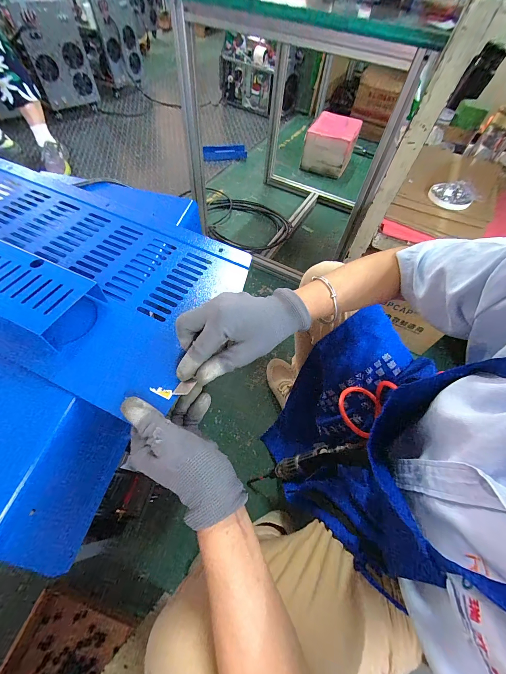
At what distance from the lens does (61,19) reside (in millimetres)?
1424

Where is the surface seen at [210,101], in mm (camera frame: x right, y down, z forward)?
(-307, -1698, 1917)

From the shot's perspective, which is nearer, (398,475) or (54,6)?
(398,475)

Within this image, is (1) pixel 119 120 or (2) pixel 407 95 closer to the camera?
(2) pixel 407 95

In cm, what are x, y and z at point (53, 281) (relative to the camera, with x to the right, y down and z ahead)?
(-22.3, -6.3, 30.2)

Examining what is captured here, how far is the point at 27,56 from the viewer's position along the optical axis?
4.736 feet

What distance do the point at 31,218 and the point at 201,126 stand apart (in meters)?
1.654

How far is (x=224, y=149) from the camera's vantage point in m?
1.524

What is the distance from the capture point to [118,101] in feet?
6.084

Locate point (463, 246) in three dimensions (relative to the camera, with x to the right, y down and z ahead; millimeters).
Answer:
(224, -97, 288)

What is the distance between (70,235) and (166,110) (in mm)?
1978

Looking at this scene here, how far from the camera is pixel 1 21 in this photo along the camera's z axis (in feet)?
4.680

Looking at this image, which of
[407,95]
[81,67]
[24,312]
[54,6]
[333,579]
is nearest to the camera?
[24,312]

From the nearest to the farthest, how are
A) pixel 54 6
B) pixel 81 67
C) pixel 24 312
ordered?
pixel 24 312
pixel 54 6
pixel 81 67

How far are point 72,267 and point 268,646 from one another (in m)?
0.446

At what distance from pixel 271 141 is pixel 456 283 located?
4.771ft

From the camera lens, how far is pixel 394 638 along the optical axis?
0.324 metres

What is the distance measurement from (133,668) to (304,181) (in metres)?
1.754

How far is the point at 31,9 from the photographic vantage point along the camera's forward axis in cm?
131.8

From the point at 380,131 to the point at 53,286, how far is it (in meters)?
2.214

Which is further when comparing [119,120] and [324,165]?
[119,120]

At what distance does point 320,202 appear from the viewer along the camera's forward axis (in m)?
1.355

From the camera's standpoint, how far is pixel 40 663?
0.517 meters
